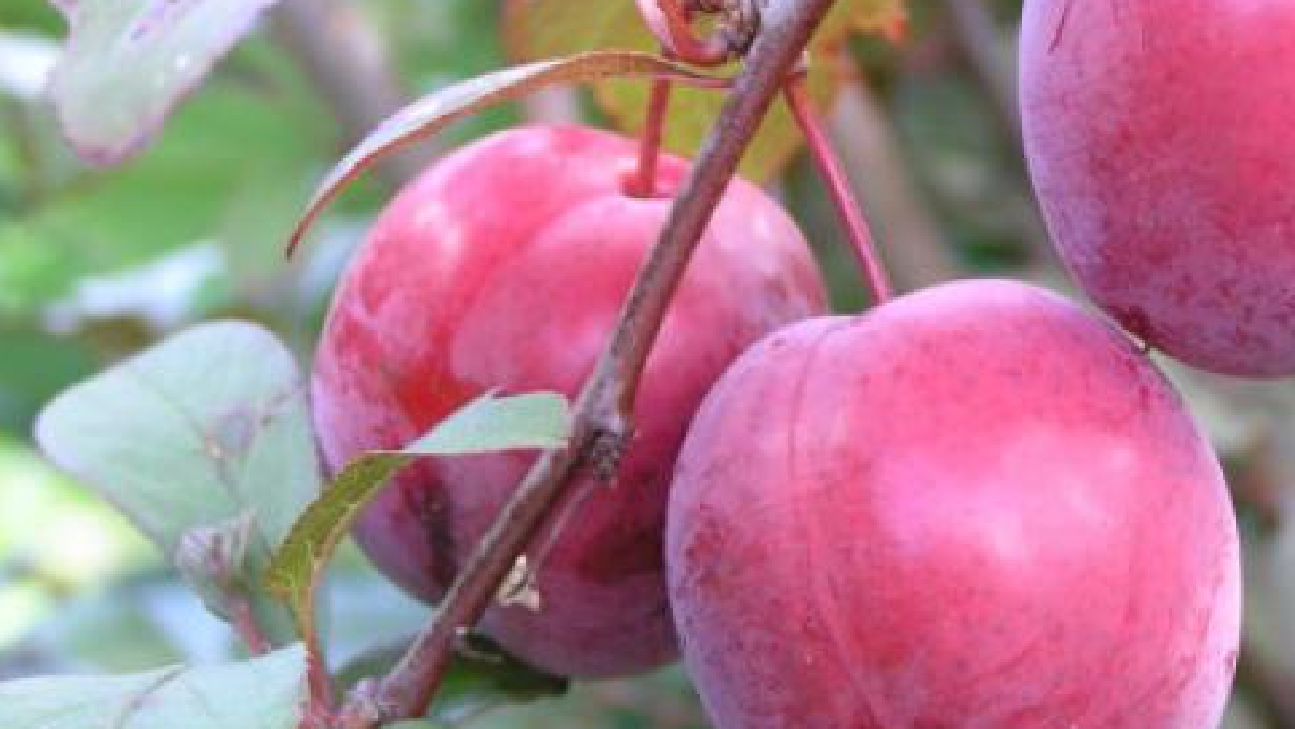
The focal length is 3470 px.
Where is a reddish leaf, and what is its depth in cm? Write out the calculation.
Position in the image: (478, 100)
Edge pixels: (285, 245), (714, 79)
Apparent size = sqrt((714 - 285)^2 + (245 - 79)^2) = 460 px
Physical size: about 2.9 cm
Distance = focal length * physical size / apparent size = 3470 * 2.9 / 460 = 21.9 cm
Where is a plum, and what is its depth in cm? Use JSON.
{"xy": [955, 585], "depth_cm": 22.4}
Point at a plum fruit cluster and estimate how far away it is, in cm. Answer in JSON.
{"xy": [990, 427], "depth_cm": 22.5}
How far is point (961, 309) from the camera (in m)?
0.232
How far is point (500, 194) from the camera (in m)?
0.248
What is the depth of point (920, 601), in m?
0.223
